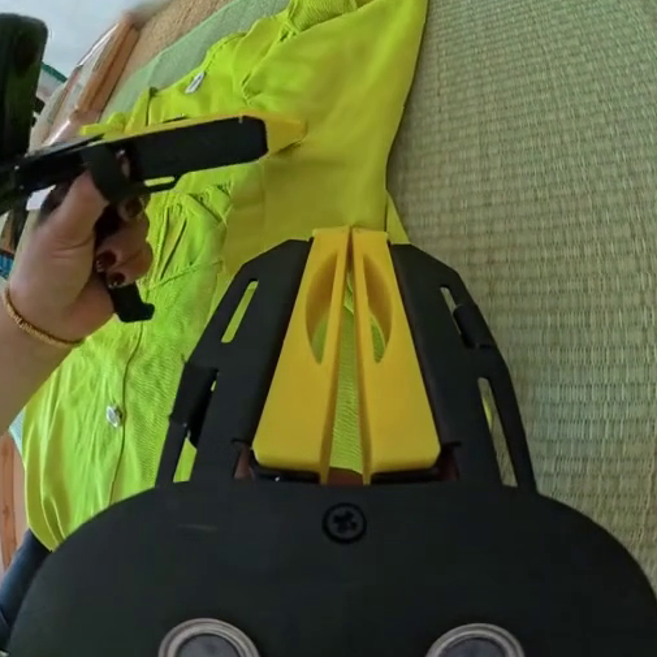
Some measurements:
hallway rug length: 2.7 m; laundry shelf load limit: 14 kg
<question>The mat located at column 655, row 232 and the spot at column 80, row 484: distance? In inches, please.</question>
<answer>21.0</answer>
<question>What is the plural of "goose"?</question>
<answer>The plural of "goose" is "geese".</answer>
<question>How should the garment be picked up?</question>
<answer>Pinch a fold of the fabric gently and lift slowly so it doesn't snag or stretch.</answer>
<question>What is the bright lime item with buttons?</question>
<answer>It is a piece of clothing laid out flat.</answer>
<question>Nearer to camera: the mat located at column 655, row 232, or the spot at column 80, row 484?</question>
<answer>mat located at column 655, row 232</answer>
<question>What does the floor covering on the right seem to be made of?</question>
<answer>Woven straw or rush</answer>
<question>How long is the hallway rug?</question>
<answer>2.7 m</answer>
